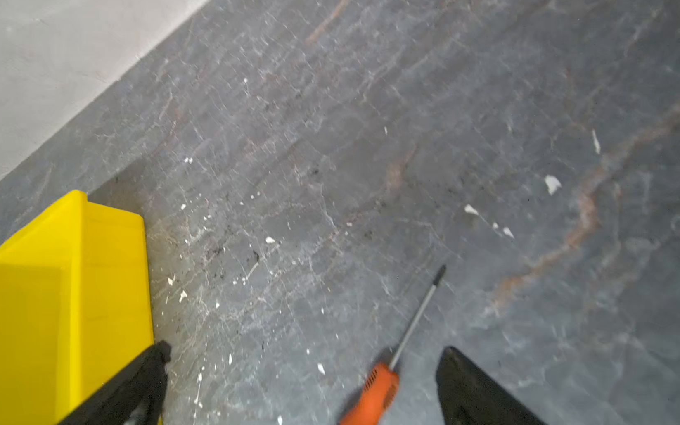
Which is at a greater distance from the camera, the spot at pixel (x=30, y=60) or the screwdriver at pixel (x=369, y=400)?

the spot at pixel (x=30, y=60)

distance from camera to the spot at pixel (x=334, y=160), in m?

~0.242 m

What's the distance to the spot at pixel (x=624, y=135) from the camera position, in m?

~0.187 m

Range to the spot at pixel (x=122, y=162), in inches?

~13.3 in

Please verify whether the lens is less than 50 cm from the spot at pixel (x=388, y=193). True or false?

true

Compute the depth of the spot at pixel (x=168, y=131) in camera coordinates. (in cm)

~31.9 cm

